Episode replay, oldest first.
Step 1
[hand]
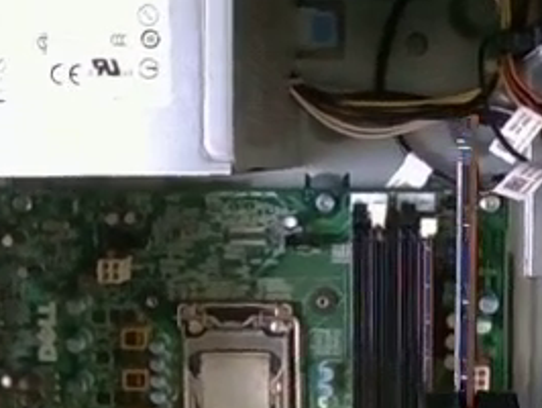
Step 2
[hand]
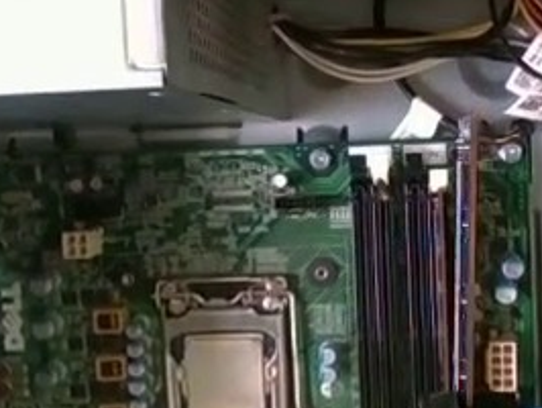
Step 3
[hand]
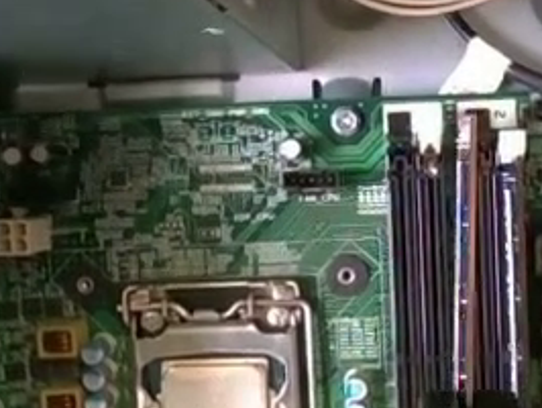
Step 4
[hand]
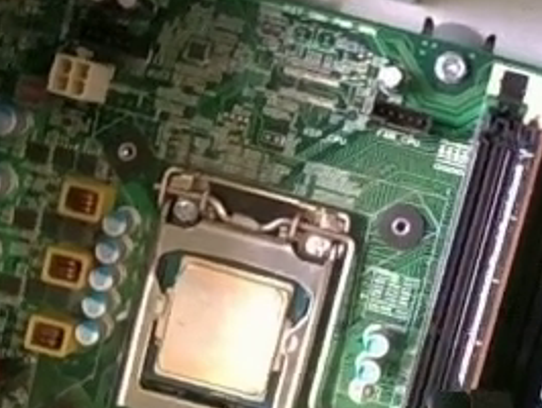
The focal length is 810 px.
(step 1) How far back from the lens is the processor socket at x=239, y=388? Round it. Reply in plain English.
Estimated at 0.36 m.
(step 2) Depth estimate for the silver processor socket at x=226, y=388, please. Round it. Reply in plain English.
The silver processor socket at x=226, y=388 sits about 0.31 m away.
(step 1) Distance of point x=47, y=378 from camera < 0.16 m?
no
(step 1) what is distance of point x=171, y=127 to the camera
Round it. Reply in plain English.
It's about 0.22 m away.
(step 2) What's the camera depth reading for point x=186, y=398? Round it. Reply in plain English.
0.32 m.
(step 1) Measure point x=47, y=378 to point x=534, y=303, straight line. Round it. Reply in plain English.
Just about 0.22 m.
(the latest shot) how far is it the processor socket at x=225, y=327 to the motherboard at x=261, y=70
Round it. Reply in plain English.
The distance is about 0.07 m.
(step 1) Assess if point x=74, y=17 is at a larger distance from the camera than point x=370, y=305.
no
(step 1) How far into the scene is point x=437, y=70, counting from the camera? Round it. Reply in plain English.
It's about 0.35 m away.
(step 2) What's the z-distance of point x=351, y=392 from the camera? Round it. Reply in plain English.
0.31 m from the camera.
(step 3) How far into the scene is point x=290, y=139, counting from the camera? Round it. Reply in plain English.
Approximately 0.22 m.
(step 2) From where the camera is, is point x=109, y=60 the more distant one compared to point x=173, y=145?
no
